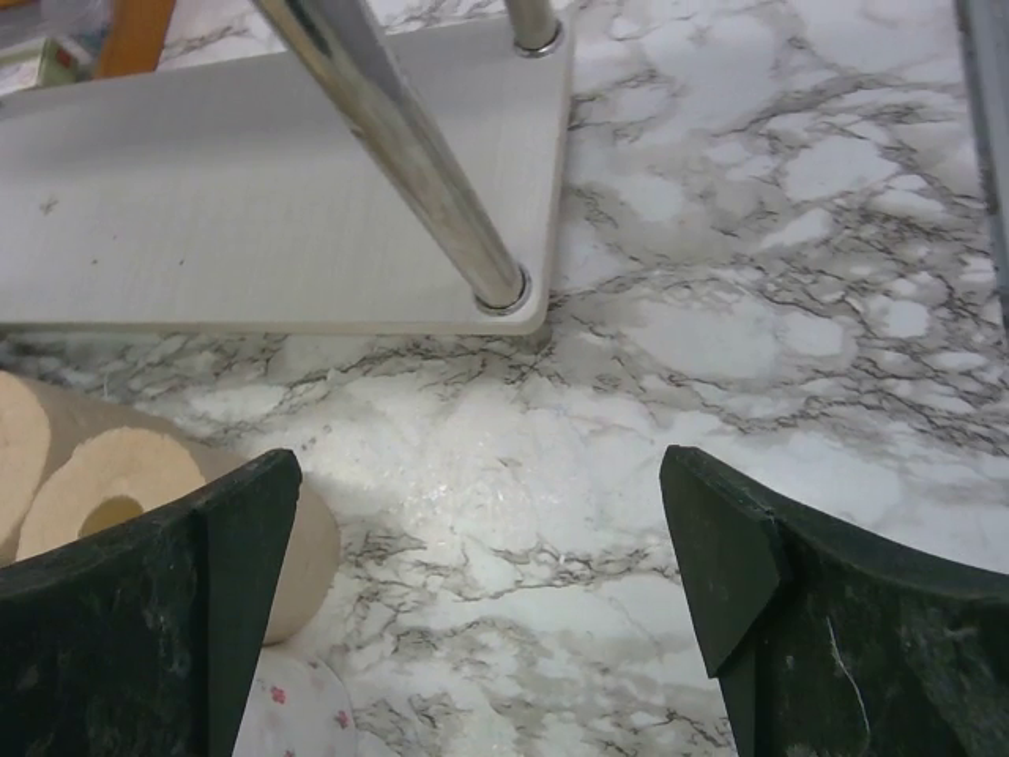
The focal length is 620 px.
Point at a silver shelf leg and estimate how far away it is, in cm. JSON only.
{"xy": [335, 35], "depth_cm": 15.9}
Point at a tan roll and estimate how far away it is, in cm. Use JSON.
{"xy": [128, 472], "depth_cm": 29.4}
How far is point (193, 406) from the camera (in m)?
0.430
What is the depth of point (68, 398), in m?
0.343
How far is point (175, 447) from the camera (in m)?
0.290
